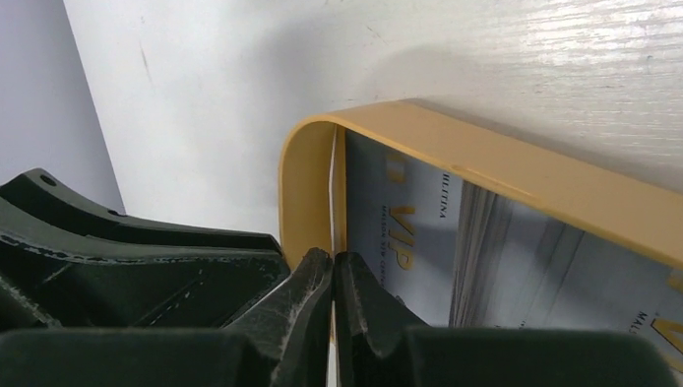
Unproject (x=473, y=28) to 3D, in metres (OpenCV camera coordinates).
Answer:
(0.045, -0.056, 0.144)

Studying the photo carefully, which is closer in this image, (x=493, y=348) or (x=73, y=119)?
(x=493, y=348)

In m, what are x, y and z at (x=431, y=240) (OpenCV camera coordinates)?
(0.033, 0.018, 0.158)

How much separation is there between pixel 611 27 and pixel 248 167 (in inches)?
9.02

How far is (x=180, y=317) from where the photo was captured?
180 millimetres

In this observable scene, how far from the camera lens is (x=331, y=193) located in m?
0.191

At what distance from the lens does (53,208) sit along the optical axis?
0.603 feet

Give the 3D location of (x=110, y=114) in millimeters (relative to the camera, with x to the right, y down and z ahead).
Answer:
(-298, -101, 546)

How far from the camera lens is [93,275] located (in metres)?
0.163

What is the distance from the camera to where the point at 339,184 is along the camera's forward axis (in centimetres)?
18.6

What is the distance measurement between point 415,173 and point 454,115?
0.088 feet

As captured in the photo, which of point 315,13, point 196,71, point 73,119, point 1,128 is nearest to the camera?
point 315,13

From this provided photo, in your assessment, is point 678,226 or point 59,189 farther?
point 59,189

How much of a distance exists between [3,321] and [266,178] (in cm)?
15.9

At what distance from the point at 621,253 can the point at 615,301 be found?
0.051ft

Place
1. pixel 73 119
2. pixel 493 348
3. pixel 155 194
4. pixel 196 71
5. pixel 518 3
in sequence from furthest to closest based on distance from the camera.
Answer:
pixel 73 119, pixel 155 194, pixel 196 71, pixel 518 3, pixel 493 348

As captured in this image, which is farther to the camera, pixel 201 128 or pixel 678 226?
pixel 201 128

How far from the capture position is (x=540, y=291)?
137 mm

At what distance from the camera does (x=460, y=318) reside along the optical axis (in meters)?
0.161

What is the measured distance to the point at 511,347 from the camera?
3.3 cm

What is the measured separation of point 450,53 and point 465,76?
0.010 m

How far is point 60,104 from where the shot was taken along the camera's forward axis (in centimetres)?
62.9

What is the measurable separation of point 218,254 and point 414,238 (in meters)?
0.084
